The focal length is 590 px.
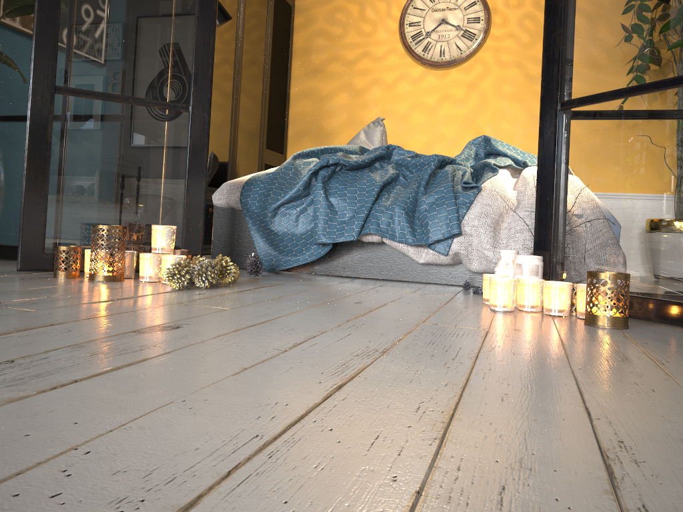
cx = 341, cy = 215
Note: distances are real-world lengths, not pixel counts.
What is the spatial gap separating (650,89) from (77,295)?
167cm

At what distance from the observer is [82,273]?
223cm

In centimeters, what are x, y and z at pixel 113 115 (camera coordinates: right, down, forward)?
(-85, -37, 219)

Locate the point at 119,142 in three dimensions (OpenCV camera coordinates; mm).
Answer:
(-828, -274, 2203)

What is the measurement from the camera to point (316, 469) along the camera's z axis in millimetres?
522

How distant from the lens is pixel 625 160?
171cm

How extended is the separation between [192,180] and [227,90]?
1.90 m

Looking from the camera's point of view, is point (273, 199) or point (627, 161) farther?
point (273, 199)

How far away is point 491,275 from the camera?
191 cm

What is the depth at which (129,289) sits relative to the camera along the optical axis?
1.79 m

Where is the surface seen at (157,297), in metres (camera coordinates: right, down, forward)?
(-0.52, 0.23, 1.66)

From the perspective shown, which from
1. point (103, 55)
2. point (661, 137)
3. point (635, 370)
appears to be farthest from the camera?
point (103, 55)

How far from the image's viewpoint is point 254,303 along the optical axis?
161 centimetres

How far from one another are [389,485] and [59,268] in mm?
1844

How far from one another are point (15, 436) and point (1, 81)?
8.53ft

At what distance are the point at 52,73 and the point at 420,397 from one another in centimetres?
188

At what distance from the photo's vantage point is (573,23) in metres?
1.91

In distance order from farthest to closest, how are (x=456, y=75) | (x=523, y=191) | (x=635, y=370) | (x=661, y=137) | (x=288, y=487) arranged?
1. (x=456, y=75)
2. (x=523, y=191)
3. (x=661, y=137)
4. (x=635, y=370)
5. (x=288, y=487)

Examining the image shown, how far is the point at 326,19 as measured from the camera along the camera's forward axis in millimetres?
5077

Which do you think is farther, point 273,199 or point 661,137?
point 273,199

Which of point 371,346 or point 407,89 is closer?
point 371,346

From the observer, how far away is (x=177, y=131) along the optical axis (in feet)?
7.55

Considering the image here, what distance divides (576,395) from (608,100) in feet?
3.98
